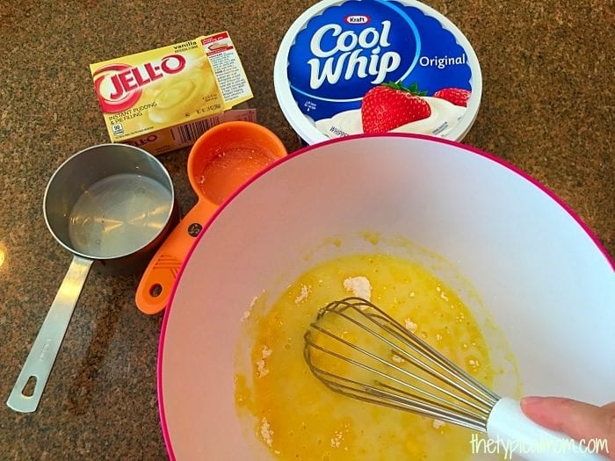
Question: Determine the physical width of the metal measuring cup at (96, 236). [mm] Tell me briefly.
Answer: The metal measuring cup at (96, 236): about 68 millimeters.

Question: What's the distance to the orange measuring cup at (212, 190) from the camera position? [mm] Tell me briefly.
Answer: Roughly 536 millimeters.

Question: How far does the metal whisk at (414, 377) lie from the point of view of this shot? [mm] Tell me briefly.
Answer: Roughly 465 millimeters.

